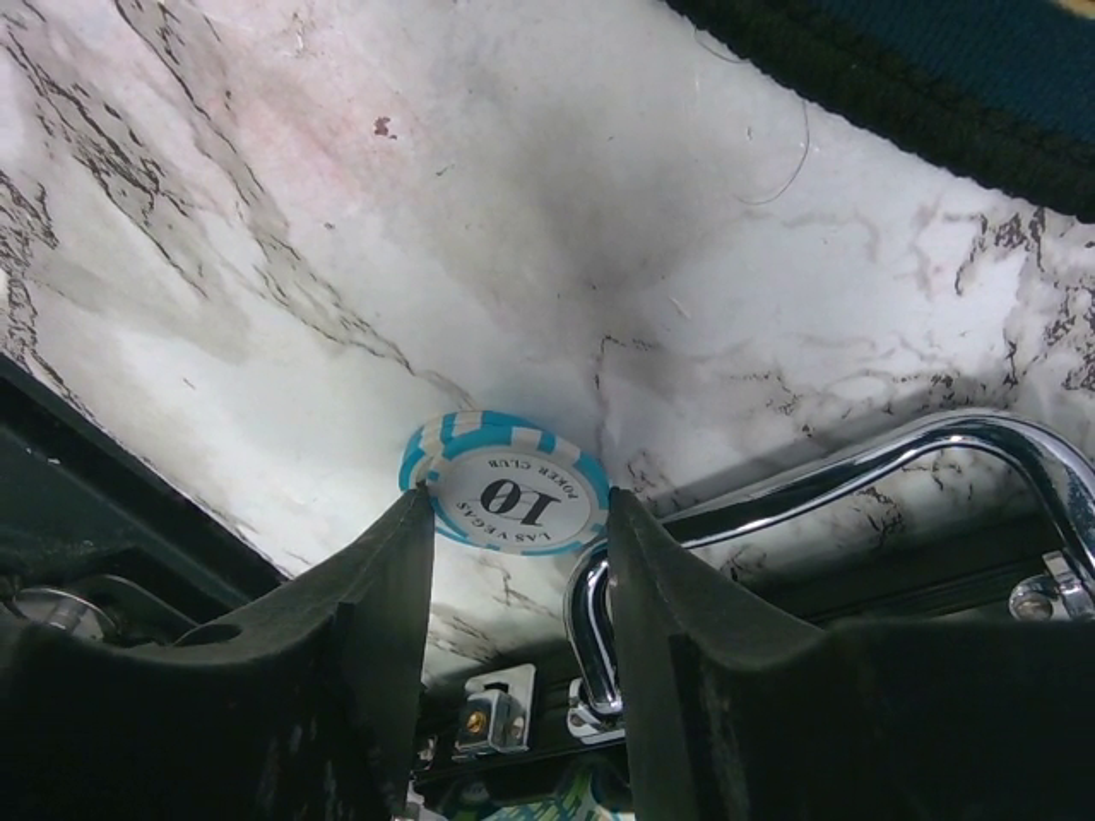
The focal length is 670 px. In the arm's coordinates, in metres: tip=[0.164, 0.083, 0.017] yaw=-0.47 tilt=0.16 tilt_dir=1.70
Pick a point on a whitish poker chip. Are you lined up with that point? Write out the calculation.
Whitish poker chip: at (515, 488)
Where the gripper would land: (526, 503)
Gap right in the picture ≈ -0.001 m
Gap up in the picture ≈ 0.009 m
Picture right, in the arm's axes = (cos(yaw), sin(yaw)) = (cos(-0.47), sin(-0.47)) = (0.892, -0.453)
Picture up, in the arm's axes = (-sin(yaw), cos(yaw)) = (0.453, 0.892)
Move = gap right × picture right + gap up × picture up = -0.001 × (0.892, -0.453) + 0.009 × (0.453, 0.892) = (0.003, 0.008) m
New position = tip + move = (0.164, 0.083) + (0.003, 0.008) = (0.167, 0.091) m
Length of the move = √(0.003² + 0.008²) = 0.009 m
Lined up (within 0.02 m)? 0.009 < 0.02, so yes
